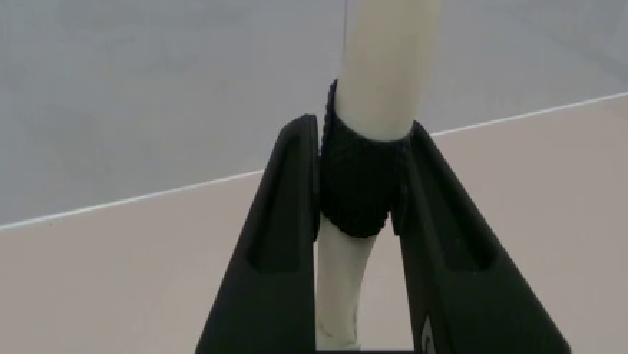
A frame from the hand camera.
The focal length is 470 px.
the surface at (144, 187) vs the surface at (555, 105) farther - The surface at (555, 105).
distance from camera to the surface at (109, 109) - 49.4 cm.
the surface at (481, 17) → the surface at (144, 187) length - 49.2 cm.
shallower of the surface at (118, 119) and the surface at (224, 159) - The surface at (118, 119).
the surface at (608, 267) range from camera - 51.6 cm.
